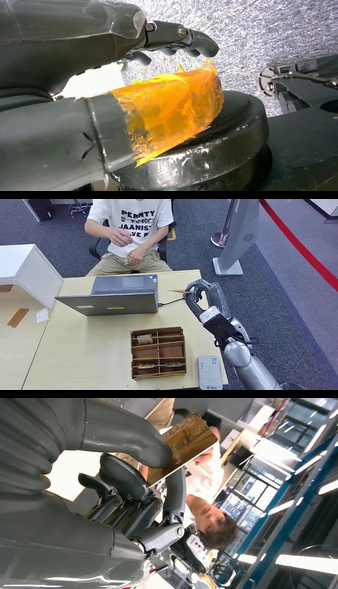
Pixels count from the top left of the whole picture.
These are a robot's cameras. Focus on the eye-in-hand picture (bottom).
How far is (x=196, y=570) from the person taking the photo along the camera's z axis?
1795 mm

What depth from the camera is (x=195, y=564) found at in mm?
1813

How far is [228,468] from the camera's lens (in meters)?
3.078

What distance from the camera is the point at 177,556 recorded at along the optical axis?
1.838 meters

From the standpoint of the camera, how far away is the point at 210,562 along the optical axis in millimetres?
1815

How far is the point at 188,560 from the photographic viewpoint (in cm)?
186.5

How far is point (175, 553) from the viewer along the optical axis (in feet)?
6.130

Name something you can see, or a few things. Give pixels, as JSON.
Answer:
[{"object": "card", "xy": [187, 437]}]

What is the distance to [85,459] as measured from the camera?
53.3 cm

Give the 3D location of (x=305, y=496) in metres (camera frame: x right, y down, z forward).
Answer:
(2.937, 0.011, 3.628)
